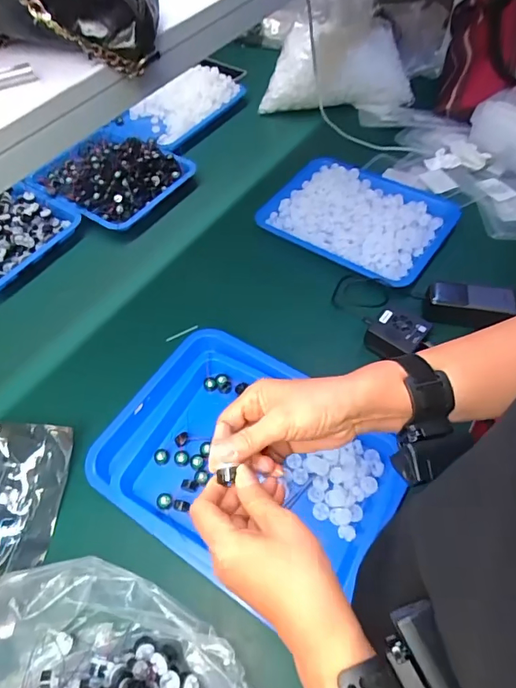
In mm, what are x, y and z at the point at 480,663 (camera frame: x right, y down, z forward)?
(110, 159, 229)

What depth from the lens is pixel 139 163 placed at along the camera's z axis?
888mm

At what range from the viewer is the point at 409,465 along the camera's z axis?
1.175 ft

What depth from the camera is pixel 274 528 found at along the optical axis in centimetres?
30.0

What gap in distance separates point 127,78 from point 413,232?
0.60m

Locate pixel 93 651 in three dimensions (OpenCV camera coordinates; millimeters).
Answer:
(-184, 343, 484)

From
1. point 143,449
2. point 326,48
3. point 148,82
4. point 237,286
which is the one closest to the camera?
point 148,82

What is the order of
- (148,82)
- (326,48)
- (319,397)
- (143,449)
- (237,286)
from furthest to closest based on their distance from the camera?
1. (326,48)
2. (237,286)
3. (143,449)
4. (148,82)
5. (319,397)

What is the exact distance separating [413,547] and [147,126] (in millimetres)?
1019

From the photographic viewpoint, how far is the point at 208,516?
310 mm

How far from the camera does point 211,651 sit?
470 mm

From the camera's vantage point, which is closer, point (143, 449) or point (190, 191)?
point (143, 449)

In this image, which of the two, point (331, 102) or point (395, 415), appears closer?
point (395, 415)

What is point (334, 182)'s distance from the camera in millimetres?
907

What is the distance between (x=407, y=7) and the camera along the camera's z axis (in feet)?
3.87

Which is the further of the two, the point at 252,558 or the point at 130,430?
the point at 130,430

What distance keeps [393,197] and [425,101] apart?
45.3 centimetres

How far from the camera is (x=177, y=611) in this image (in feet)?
1.60

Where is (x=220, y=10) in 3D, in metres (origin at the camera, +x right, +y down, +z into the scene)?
(-0.044, -0.380, 0.495)

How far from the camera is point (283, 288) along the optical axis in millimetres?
816

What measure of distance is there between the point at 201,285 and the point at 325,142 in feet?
1.51

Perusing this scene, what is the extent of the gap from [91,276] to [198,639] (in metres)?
0.69

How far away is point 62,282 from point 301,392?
706 mm
